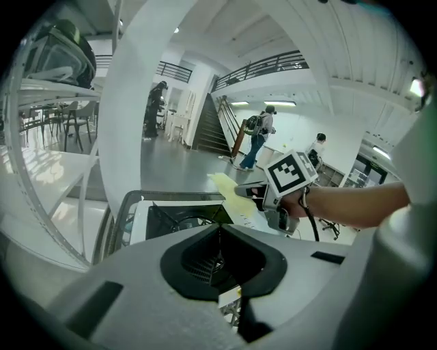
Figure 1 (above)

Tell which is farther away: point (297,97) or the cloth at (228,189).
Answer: point (297,97)
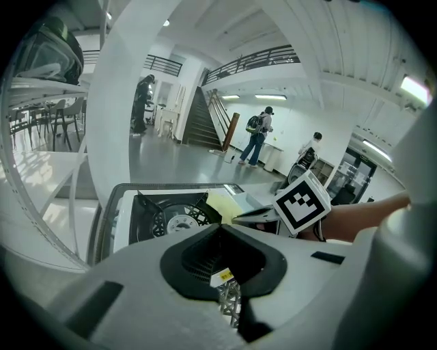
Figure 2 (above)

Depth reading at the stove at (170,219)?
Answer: about 0.204 m
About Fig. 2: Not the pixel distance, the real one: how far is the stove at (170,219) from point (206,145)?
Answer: about 3.134 m
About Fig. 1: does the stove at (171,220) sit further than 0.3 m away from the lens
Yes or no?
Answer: no
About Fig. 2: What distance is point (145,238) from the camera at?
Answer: about 0.142 m
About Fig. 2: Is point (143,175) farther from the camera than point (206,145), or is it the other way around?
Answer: point (206,145)
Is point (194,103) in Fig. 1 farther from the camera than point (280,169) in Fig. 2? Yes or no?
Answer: no
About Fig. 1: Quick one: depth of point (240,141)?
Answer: about 3.272 m
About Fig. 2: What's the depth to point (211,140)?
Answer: about 3.381 m
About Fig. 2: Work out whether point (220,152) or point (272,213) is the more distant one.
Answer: point (220,152)
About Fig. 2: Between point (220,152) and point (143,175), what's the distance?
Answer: about 2.307 m
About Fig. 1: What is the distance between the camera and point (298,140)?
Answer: about 2.678 m
